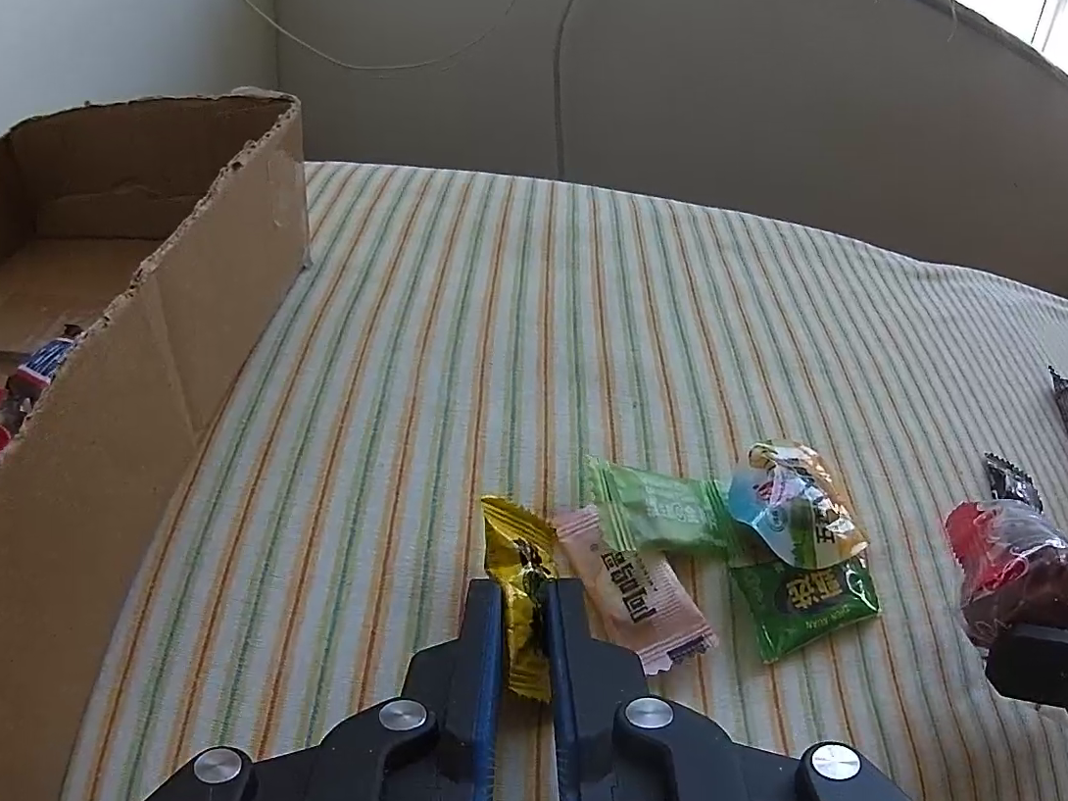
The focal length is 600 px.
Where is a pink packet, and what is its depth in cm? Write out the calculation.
Position in the image: (653, 616)
Edge pixels: (579, 508), (678, 660)
Span in pixels = √((678 − 579)² + (660 − 508)²) = 181 px
Physical span ≈ 4.1 cm
Distance from the camera = focal length × physical span ÷ span in pixels = 600 × 4.1 ÷ 181 = 13.6 cm
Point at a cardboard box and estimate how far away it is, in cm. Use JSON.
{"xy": [146, 223], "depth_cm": 19.8}
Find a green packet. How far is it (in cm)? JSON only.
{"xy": [794, 603], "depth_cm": 13.2}
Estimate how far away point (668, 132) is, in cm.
54.1
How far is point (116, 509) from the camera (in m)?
0.105
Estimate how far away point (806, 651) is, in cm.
12.9
